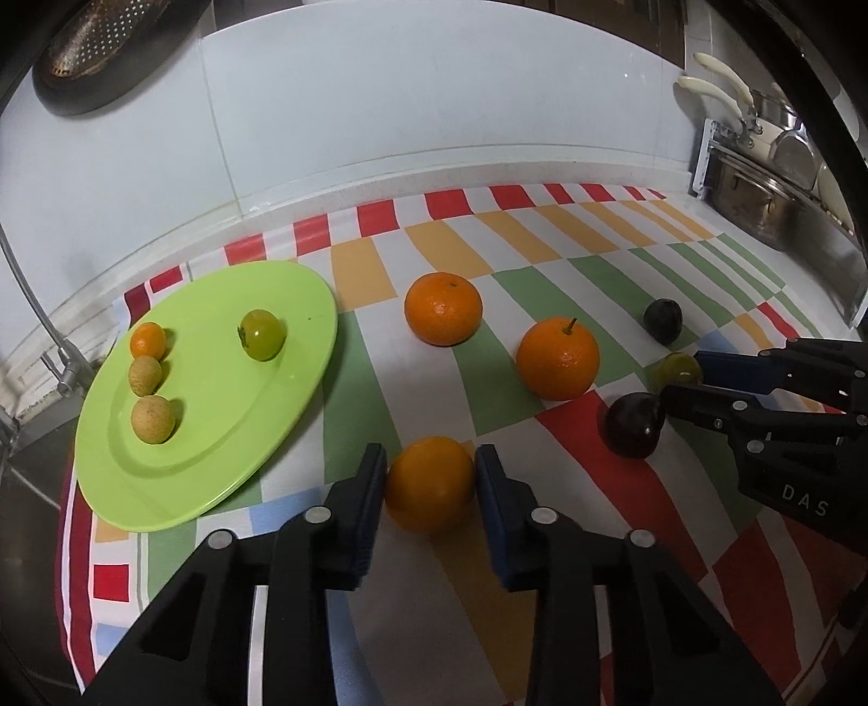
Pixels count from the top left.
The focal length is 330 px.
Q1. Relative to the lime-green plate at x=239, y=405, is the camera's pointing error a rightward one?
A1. yes

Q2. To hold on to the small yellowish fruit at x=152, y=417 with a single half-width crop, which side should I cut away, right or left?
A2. right

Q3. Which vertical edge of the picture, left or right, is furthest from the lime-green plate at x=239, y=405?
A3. right

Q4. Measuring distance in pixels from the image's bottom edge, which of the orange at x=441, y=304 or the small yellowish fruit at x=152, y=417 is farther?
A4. the orange

